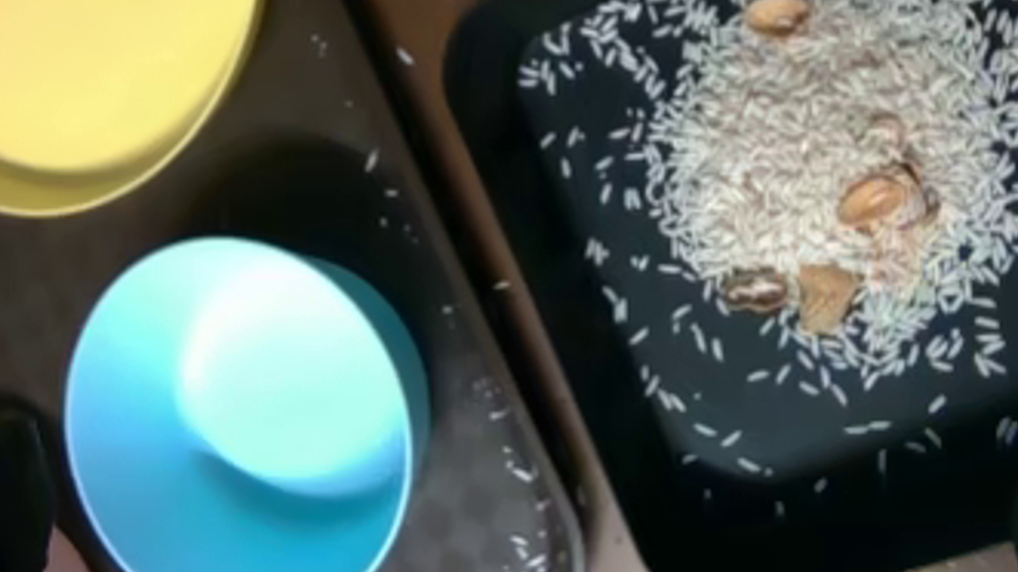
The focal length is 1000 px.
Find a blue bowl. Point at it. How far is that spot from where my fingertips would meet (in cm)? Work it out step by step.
Where the fingertips would meet: at (518, 507), depth ~ 9.5 cm
Blue bowl: at (244, 385), depth ~ 34.9 cm
Forward = object depth - fingertip depth = 34.9 - 9.5 = 25.4 cm
Right of the fingertips ~ -9.6 cm
Down from the fingertips ~ 5.1 cm
Straight-line distance = sqrt(forward**2 + right**2 + down**2) = sqrt(25.4**2 + (-9.6)**2 + 5.1**2) = 27.6 cm
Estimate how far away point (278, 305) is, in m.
0.34
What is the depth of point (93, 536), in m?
0.37
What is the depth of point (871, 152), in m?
0.29
